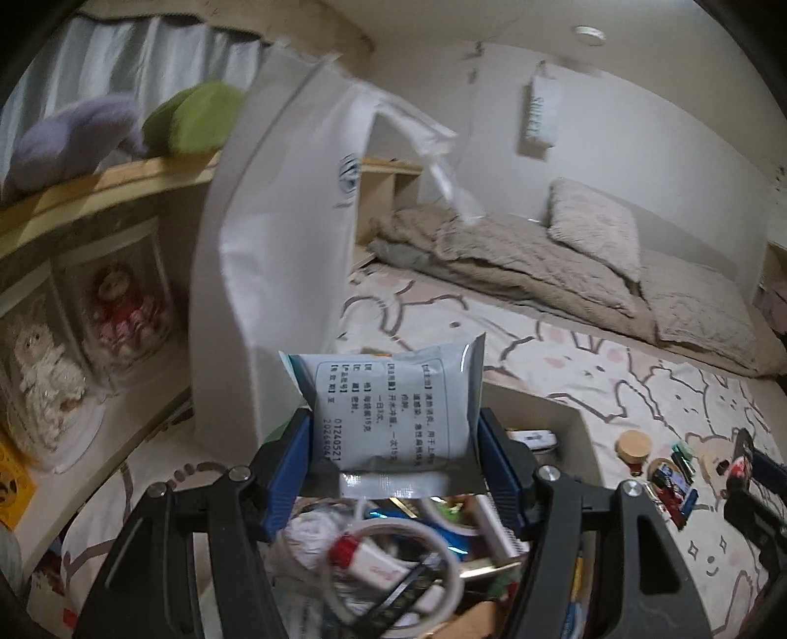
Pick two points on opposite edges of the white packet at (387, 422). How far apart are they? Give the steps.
Physical size ≈ 6.1 cm
Endpoints: (314, 429), (478, 414)
Size in pixels = √((478 - 314)² + (429 - 414)²) = 165 px
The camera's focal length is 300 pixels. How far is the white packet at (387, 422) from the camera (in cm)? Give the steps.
Distance = focal length × physical size / size in pixels = 300 × 6.1 / 165 = 11.1 cm
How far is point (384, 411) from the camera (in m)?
0.105
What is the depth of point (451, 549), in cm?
18.0
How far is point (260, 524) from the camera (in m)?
0.061
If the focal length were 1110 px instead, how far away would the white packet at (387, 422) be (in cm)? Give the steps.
Distance = focal length × physical size / size in pixels = 1110 × 6.1 / 165 = 41.0 cm
